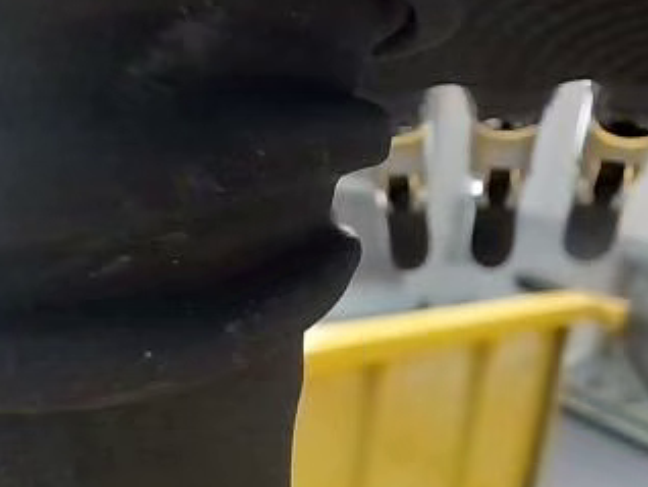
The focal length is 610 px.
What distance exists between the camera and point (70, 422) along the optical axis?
0.219 ft

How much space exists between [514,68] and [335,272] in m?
0.041

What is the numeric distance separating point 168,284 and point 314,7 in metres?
0.029

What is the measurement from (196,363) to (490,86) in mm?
63

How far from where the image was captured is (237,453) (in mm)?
74

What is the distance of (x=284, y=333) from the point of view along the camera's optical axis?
6.9 centimetres

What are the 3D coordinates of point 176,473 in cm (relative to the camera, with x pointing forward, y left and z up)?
(7.2, 1.7, -2.7)

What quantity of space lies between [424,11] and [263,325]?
37 millimetres

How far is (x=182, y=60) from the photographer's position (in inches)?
2.22

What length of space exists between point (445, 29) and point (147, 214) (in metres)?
0.039

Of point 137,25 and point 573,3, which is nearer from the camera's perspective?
point 137,25

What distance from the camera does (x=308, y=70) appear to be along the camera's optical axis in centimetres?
6.4

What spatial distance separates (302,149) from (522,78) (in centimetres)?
4.5

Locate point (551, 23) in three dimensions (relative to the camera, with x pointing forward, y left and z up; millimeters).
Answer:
(78, -29, 27)

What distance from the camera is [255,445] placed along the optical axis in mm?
75

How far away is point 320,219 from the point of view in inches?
2.89

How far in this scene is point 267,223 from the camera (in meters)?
0.066

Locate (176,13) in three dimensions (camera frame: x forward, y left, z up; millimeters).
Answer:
(54, 11, 18)

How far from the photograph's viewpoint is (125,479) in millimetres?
71

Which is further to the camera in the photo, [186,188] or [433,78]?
[433,78]
